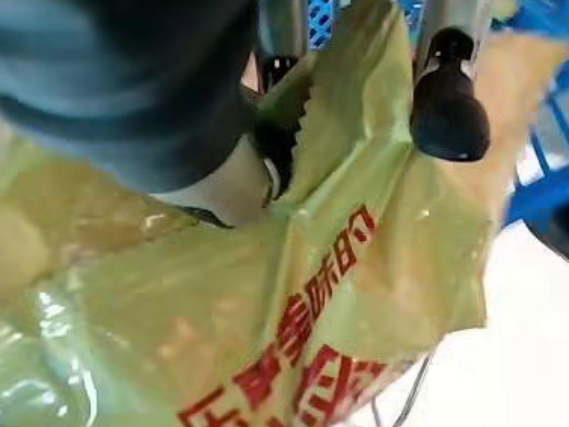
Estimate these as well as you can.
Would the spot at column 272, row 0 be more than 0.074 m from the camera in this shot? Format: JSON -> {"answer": true}
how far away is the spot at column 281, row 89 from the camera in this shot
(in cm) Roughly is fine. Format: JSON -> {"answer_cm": 13}
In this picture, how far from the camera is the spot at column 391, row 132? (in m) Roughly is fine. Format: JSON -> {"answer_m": 0.11}
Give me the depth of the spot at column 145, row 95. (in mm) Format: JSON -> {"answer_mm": 62}
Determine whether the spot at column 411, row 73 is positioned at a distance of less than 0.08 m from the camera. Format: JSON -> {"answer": false}
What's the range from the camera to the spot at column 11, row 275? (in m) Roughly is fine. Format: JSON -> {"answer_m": 0.14}
